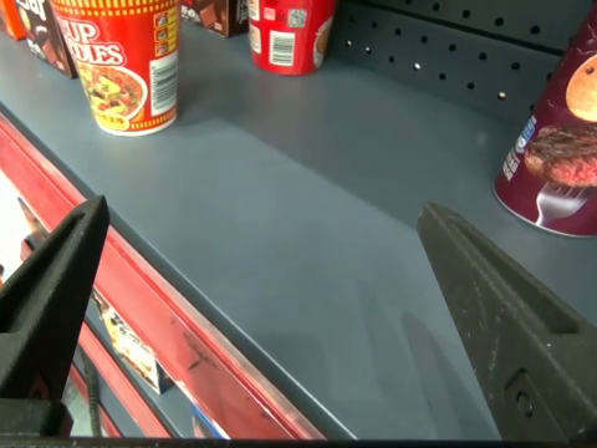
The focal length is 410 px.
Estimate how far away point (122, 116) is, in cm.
31.9
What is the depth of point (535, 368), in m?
0.075
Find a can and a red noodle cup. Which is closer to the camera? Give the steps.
Can: at (118, 31), depth: about 26.6 cm
Red noodle cup: at (290, 23), depth: about 37.1 cm
Comparison: 26.6 < 37.1
Closer: can
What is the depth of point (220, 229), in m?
0.264
